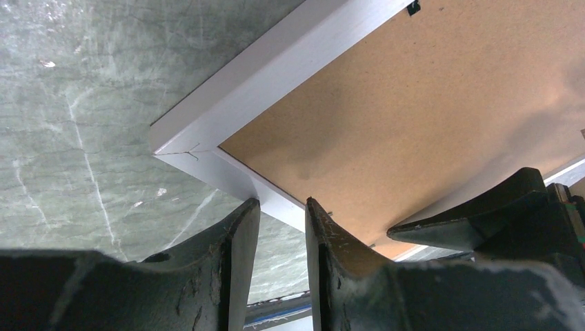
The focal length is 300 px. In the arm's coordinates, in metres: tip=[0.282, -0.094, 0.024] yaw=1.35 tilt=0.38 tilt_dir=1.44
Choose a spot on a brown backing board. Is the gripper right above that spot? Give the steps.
Brown backing board: pixel (445, 106)
Spot straight below the gripper: (272, 186)
Gap right in the picture ≈ 0.099 m
Gap up in the picture ≈ 0.026 m
Picture right, in the arm's axes = (cos(yaw), sin(yaw)) = (cos(1.35), sin(1.35)) = (0.219, 0.976)
Picture up, in the arm's axes = (-sin(yaw), cos(yaw)) = (-0.976, 0.219)
Move = gap right · picture right + gap up · picture up = 0.099 · (0.219, 0.976) + 0.026 · (-0.976, 0.219) = (-0.004, 0.102) m
New position = tip + move = (0.282, -0.094) + (-0.004, 0.102) = (0.278, 0.008) m
Distance to move = √((-0.004)² + 0.102²) = 0.102 m
Lined up (within 0.02 m)? 0.102 ≥ 0.02, so no
